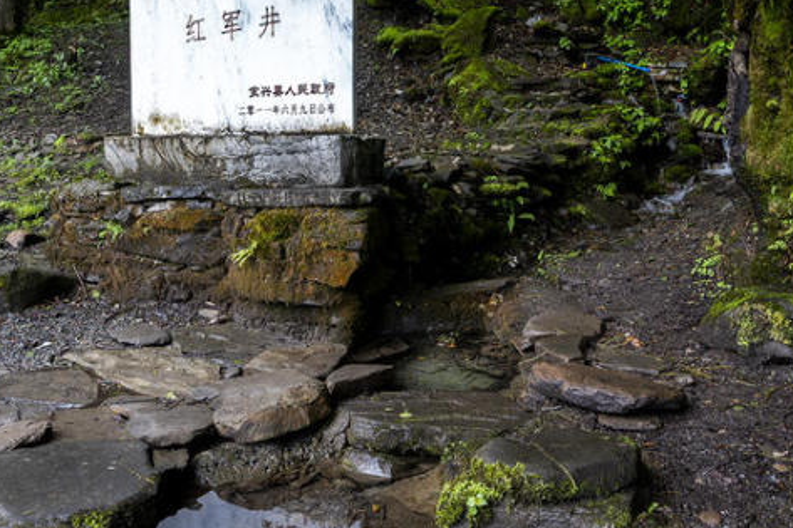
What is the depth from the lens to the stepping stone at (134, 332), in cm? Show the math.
Edge pixels: (105, 329), (172, 337)
Real span across the line of sight ≈ 40.4 cm
Apparent span = sqrt((172 - 105)^2 + (337 - 329)^2) = 67 px
Focal length ≈ 760 px
Depth = focal length * real span / apparent span = 760 * 40.4 / 67 = 458.3 cm
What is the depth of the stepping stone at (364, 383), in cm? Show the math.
Edge pixels: (326, 388), (394, 368)
Real span across the line of sight ≈ 36.5 cm
Apparent span = sqrt((394 - 326)^2 + (388 - 368)^2) = 71 px
Depth = focal length * real span / apparent span = 760 * 36.5 / 71 = 390.7 cm
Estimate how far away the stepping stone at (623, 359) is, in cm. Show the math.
Edge pixels: (589, 353), (668, 366)
Real span across the line of sight ≈ 41.6 cm
Apparent span = sqrt((668 - 589)^2 + (366 - 353)^2) = 80 px
Depth = focal length * real span / apparent span = 760 * 41.6 / 80 = 395.2 cm
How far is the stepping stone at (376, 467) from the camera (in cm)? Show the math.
Edge pixels: (338, 460), (405, 473)
Real span across the line of sight ≈ 29.5 cm
Apparent span = sqrt((405 - 338)^2 + (473 - 460)^2) = 68 px
Depth = focal length * real span / apparent span = 760 * 29.5 / 68 = 329.7 cm
